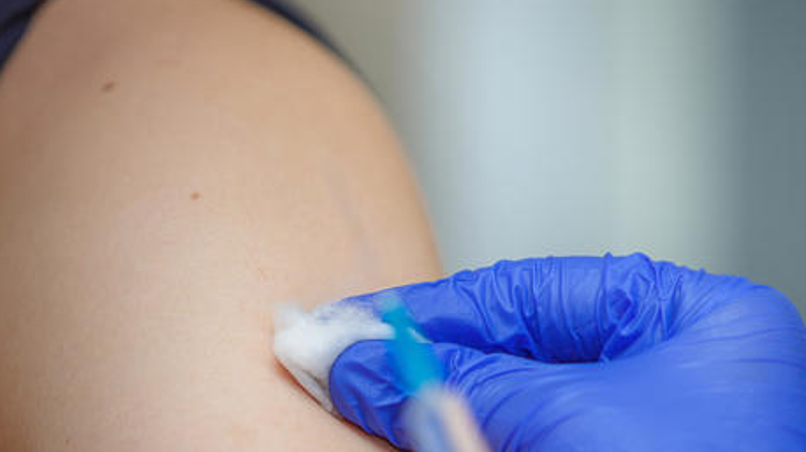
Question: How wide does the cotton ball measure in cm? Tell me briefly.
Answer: 2.7cm or so.

